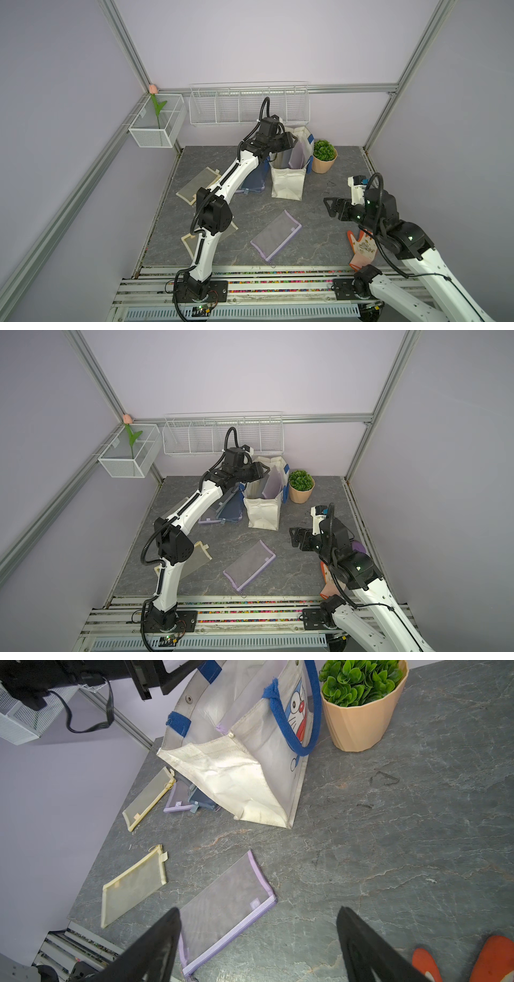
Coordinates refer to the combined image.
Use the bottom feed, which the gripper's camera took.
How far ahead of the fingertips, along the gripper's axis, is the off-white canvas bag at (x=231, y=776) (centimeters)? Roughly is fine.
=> 25 cm forward.
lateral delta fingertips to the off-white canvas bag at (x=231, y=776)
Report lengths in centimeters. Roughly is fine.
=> Best guess: 5 cm to the left.
